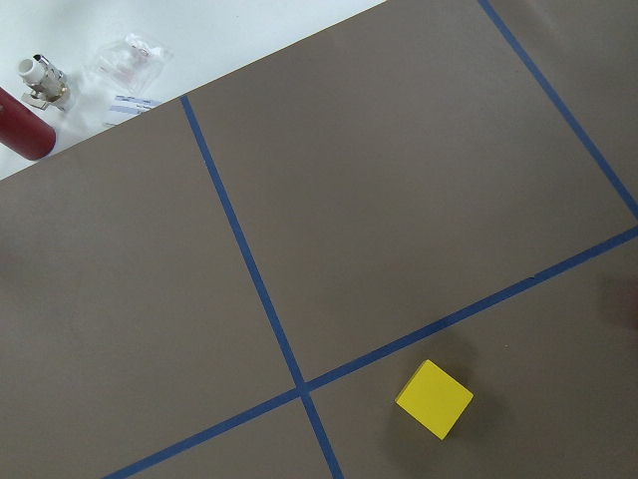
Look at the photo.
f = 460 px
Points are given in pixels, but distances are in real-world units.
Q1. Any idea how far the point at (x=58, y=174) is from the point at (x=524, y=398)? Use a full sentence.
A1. The vector from the point at (x=58, y=174) to the point at (x=524, y=398) has a length of 23.9 inches.

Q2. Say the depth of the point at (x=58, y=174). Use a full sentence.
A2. The point at (x=58, y=174) appears at a camera distance of 23.4 inches.

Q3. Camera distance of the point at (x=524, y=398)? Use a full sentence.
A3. From where the picture was taken, the point at (x=524, y=398) is about 18.0 inches away.

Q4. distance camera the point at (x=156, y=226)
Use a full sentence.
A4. Along the camera's viewing axis, the point at (x=156, y=226) is 21.9 inches out.

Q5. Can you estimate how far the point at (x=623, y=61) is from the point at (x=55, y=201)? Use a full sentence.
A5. A straight line from the point at (x=55, y=201) to the point at (x=623, y=61) would be 28.1 inches long.

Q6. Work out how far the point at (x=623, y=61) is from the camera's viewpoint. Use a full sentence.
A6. The z-distance from the camera to the point at (x=623, y=61) is 21.4 inches.

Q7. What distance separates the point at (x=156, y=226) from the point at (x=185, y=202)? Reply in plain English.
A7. Straight-line distance, the point at (x=156, y=226) to the point at (x=185, y=202): 1.8 inches.

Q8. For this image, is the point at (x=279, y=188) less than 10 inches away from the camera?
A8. no

